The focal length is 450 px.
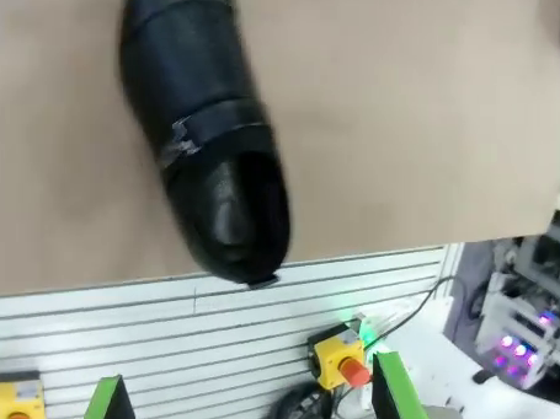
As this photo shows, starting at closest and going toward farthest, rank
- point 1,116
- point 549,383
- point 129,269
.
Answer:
point 1,116
point 129,269
point 549,383

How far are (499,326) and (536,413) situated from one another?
221.7 cm

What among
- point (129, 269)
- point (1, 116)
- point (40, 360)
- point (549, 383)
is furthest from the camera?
point (549, 383)

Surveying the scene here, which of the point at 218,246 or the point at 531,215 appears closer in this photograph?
the point at 218,246

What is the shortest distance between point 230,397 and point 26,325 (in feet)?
1.15

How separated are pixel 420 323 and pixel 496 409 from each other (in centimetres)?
22.4

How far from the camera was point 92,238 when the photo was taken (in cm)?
34.2

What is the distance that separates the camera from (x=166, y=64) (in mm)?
273

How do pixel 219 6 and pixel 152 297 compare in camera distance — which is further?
pixel 152 297

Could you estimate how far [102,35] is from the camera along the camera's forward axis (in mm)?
295

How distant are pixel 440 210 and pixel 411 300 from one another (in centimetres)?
31.4

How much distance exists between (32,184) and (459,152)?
1.529ft

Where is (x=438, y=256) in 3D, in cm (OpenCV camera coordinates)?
(29.6, 8.2, 79.3)

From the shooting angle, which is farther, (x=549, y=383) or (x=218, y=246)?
(x=549, y=383)

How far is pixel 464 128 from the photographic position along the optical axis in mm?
511

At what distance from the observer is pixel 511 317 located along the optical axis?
7.950 feet

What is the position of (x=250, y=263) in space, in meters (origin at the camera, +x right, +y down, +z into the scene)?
(-0.021, 0.038, 0.313)

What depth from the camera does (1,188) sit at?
0.958 feet

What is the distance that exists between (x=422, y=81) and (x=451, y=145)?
0.10 m

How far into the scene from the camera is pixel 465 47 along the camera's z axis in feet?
1.54

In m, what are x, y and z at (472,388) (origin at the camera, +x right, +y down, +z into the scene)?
(0.307, 0.274, 0.620)

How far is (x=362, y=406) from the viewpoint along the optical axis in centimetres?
81.9

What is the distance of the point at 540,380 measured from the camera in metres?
2.32
